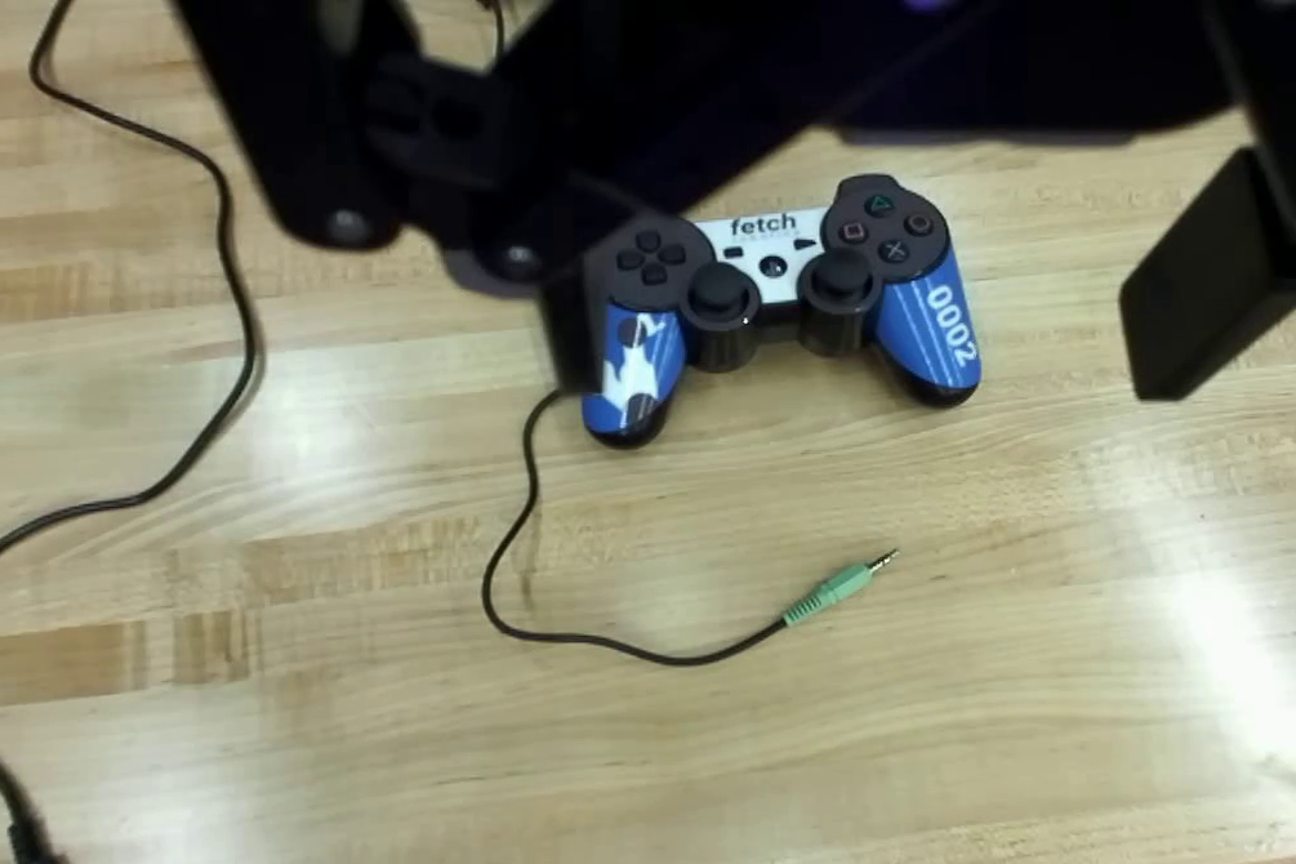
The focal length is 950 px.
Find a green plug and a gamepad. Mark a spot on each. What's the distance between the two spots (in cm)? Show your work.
Green plug: pixel (847, 582), depth: about 29.3 cm
Gamepad: pixel (831, 275), depth: about 29.7 cm
Difference across the image: about 9.6 cm
Depth difference = 29.7 - 29.3 = 0.4 cm
Distance = sqrt(difference across the image^2 + depth difference^2) = sqrt(9.6^2 + 0.4^2) = 9.6 cm
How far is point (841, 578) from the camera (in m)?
0.294
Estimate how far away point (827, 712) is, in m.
0.282
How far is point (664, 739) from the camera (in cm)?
28.0
